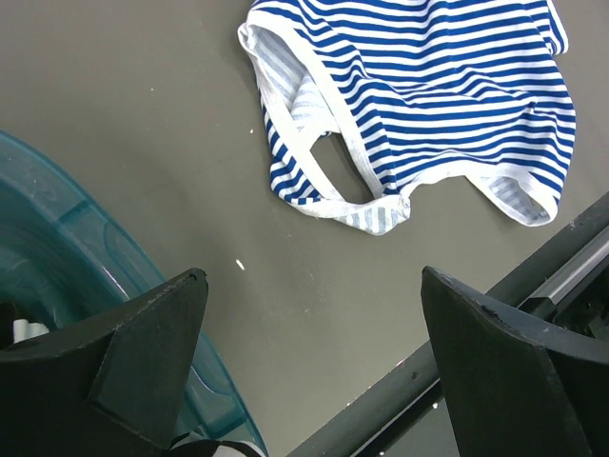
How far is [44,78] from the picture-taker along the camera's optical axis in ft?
0.690

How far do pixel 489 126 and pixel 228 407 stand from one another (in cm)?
27.0

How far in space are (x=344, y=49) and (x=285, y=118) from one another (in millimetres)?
75

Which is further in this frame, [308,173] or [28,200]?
[308,173]

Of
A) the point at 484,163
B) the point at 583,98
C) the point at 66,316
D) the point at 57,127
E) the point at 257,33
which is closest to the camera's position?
the point at 66,316

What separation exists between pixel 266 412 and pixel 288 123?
18.4cm

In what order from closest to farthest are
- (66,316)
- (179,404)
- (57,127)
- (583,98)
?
(179,404)
(66,316)
(57,127)
(583,98)

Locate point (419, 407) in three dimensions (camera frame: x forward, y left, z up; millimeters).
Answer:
(274, -81, -133)

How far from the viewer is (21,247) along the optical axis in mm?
158

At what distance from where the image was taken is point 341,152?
0.275 meters

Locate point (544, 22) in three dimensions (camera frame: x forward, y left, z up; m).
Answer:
(0.314, -0.201, 0.177)

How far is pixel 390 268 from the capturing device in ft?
0.908

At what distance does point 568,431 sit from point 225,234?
20.0 cm

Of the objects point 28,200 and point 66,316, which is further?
point 66,316

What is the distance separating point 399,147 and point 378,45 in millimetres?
80

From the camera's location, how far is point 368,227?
0.839ft

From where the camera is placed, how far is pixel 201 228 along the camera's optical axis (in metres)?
0.231

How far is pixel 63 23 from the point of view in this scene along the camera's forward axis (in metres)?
0.218

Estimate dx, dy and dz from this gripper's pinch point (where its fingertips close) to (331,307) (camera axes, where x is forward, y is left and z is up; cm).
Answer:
(10.6, -1.4, -3.4)

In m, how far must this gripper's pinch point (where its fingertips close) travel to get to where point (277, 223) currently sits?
0.105

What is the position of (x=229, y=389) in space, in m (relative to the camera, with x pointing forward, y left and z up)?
(0.149, 0.032, -0.065)

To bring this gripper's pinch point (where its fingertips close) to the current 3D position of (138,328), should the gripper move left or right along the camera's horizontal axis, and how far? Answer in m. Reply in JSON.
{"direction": "left", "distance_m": 0.044}

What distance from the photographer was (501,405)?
0.277 ft

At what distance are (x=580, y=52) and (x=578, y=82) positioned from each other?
0.038 meters

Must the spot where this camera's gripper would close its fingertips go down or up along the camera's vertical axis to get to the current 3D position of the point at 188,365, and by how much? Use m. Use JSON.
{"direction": "down", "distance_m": 0.028}

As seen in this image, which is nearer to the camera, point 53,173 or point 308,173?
point 53,173

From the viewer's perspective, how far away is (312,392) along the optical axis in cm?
24.2
